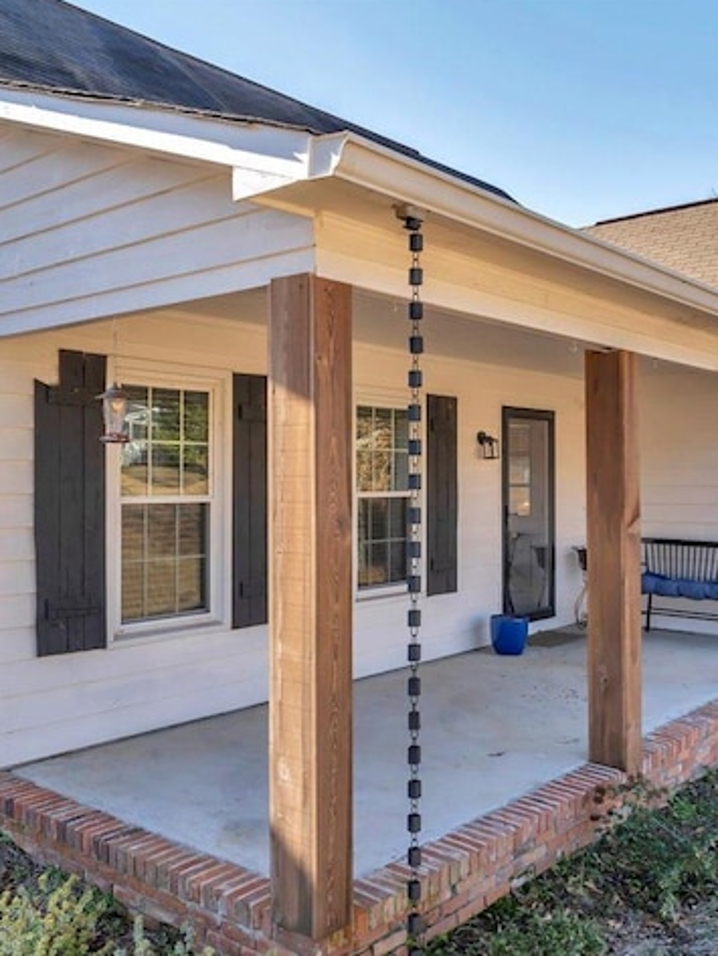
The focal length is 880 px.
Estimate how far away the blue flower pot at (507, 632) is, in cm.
691.0
